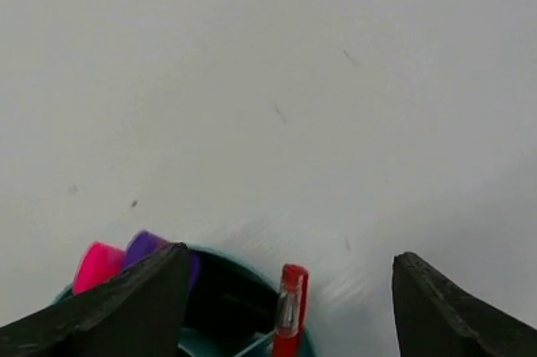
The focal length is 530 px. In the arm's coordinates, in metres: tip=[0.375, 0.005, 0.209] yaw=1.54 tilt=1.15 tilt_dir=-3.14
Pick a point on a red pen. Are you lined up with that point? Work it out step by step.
Red pen: pixel (296, 277)
Going straight down, the gripper lands at: (310, 291)
Gap right in the image: about -0.005 m
Gap up in the image: about 0.005 m
Image right, in the arm's axes = (cos(yaw), sin(yaw)) = (cos(1.54), sin(1.54)) = (0.031, 1.000)
Image up, in the arm's axes = (-sin(yaw), cos(yaw)) = (-1.000, 0.031)
Move = gap right * image right + gap up * image up = -0.005 * (0.031, 1.000) + 0.005 * (-1.000, 0.031) = (-0.005, -0.005) m
Goal = tip + move = (0.375, 0.005) + (-0.005, -0.005) = (0.370, 0.000) m
Distance to move = sqrt((-0.005)^2 + (-0.005)^2) = 0.007 m
Lined up (within 0.02 m)? 0.007 < 0.02, so yes
